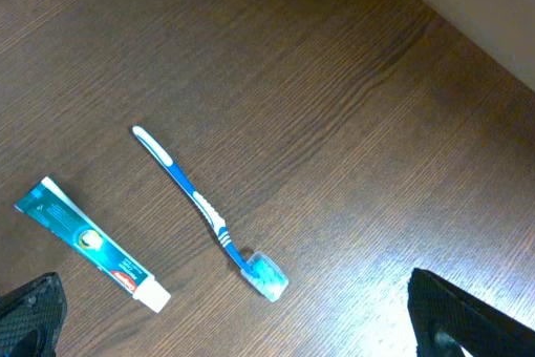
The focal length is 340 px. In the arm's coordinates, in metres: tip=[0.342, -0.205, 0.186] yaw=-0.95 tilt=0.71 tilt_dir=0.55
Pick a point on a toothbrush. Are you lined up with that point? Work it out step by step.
Toothbrush: at (261, 272)
Spot straight below the gripper: (213, 273)
Offset right in the picture ≈ 0.039 m
Offset up in the picture ≈ 0.001 m
Picture right, in the arm's axes = (cos(yaw), sin(yaw)) = (cos(-0.95), sin(-0.95)) = (0.582, -0.813)
Picture up, in the arm's axes = (-sin(yaw), cos(yaw)) = (0.813, 0.582)
Move = offset right × picture right + offset up × picture up = 0.039 × (0.582, -0.813) + 0.001 × (0.813, 0.582) = (0.024, -0.031) m
New position = tip + move = (0.342, -0.205) + (0.024, -0.031) = (0.366, -0.236) m
Length of the move = √(0.024² + (-0.031)²) = 0.039 m
Lined up (within 0.02 m)? 0.039 ≥ 0.02, so no
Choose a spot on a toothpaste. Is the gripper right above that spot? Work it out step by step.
Toothpaste: at (46, 204)
Spot straight below the gripper: (213, 273)
Offset right in the picture ≈ -0.137 m
Offset up in the picture ≈ 0.053 m
Picture right, in the arm's axes = (cos(yaw), sin(yaw)) = (cos(-0.95), sin(-0.95)) = (0.582, -0.813)
Picture up, in the arm's axes = (-sin(yaw), cos(yaw)) = (0.813, 0.582)
Move = offset right × picture right + offset up × picture up = -0.137 × (0.582, -0.813) + 0.053 × (0.813, 0.582) = (-0.037, 0.142) m
New position = tip + move = (0.342, -0.205) + (-0.037, 0.142) = (0.305, -0.063) m
Length of the move = √((-0.037)² + 0.142²) = 0.147 m
Lined up (within 0.02 m)? 0.147 ≥ 0.02, so no
